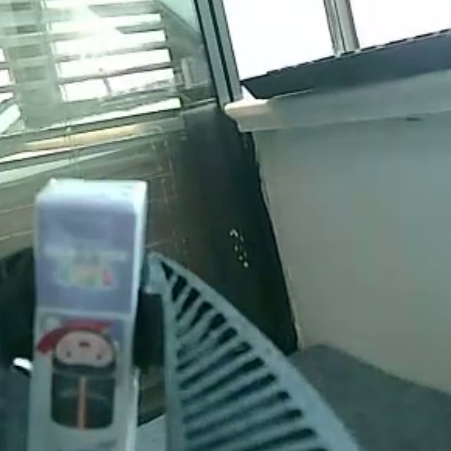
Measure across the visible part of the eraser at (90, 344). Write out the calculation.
Actual size: about 1.6 cm
Edges: (35, 342), (132, 346)
Size in the image = sqrt((132 - 35)^2 + (346 - 342)^2) = 97 px
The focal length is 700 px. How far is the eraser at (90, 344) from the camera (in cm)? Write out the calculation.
Depth = focal length * actual size / size in the image = 700 * 1.6 / 97 = 11.5 cm
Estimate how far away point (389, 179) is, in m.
0.589
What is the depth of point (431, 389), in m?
0.614
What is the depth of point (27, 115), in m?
0.685
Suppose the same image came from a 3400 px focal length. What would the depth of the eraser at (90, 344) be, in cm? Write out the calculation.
Depth = focal length * actual size / size in the image = 3400 * 1.6 / 97 = 56.1 cm
